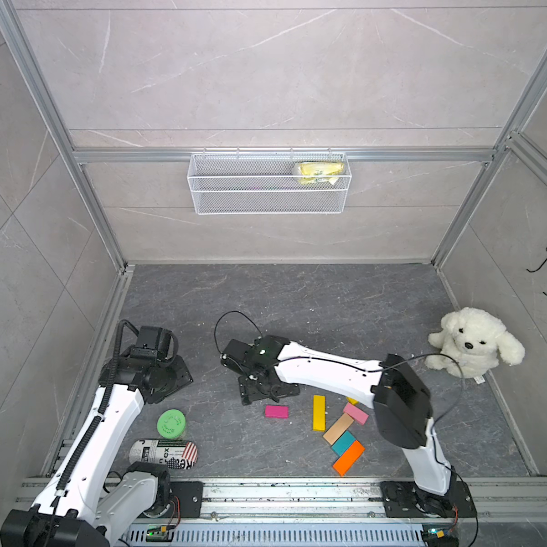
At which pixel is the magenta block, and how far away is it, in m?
(276, 412), 0.874 m
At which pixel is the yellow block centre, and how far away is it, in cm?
(318, 406), 87.8 cm
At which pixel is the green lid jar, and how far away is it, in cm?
(171, 422), 82.0 cm
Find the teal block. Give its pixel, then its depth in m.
(345, 442), 0.823 m
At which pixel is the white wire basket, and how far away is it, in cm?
(293, 185), 90.8 cm
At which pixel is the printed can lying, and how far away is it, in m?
(182, 455), 0.782 m
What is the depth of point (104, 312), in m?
1.16
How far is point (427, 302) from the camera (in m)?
1.12
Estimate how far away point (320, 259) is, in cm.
126.5
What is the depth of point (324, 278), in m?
1.19
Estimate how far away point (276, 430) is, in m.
0.85
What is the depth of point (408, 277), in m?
1.20
